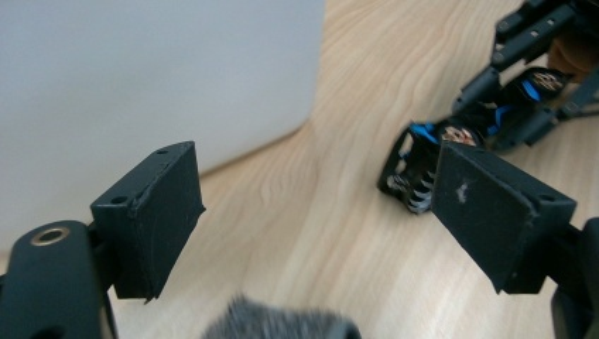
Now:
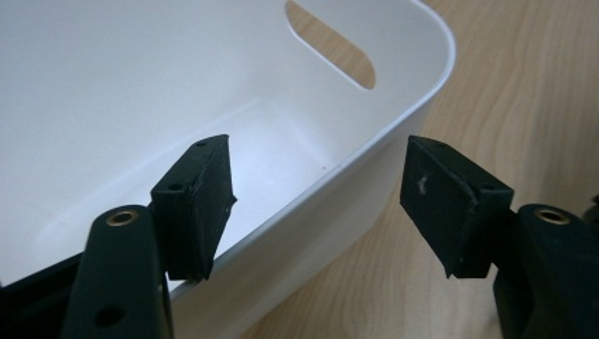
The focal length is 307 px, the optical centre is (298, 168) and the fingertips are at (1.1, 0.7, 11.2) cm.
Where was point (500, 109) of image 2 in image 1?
[425, 61]
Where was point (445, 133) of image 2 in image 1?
[376, 73]
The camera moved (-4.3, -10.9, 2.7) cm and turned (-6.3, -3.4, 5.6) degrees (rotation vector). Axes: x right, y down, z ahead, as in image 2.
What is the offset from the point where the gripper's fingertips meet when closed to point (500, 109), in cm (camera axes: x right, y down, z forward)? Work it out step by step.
Same point in image 1: (425, 61)
Lens distortion: small
With the camera's turn undone = (425, 61) rotated by (6.3, 3.4, -5.6) degrees = (440, 4)
Disparity in y = 4 - 109 = -105 px
Pixels from centre = 4 - 168 = -164 px
Depth = (focal length * move down - pixels from centre * move ahead) / disparity = (307 * (-10.9) - (-164) * 2.7) / (-105) = (-3346.3 - (-442.8)) / (-105) = -2903.5 / (-105) = 27.7 cm
Right of the camera ~ 18.5 cm
Down from the camera ~ -5.4 cm
From the fingertips = (right, down, depth) - fingertips = (18.5, -5.4, 27.7) - (1.1, 0.7, 11.2) = (17.4, -6.1, 16.5) cm
Would closing now pinch that exact spot? no
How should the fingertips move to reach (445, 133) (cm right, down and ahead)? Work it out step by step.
Same point in image 1: (376, 73)
Lens distortion: small
With the camera's turn undone = (376, 73) rotated by (6.3, 3.4, -5.6) degrees = (388, 24)
Disparity in y = 24 - 133 = -109 px
Pixels from centre = 24 - 168 = -144 px
Depth = (focal length * move down - pixels from centre * move ahead) / disparity = (307 * (-10.9) - (-144) * 2.7) / (-109) = (-3346.3 - (-388.8)) / (-109) = -2957.5 / (-109) = 27.1 cm
Right of the camera ~ 13.2 cm
Down from the camera ~ -3.2 cm
From the fingertips = (right, down, depth) - fingertips = (13.2, -3.2, 27.1) - (1.1, 0.7, 11.2) = (12.1, -3.9, 15.9) cm
Would closing now pinch that exact spot? no
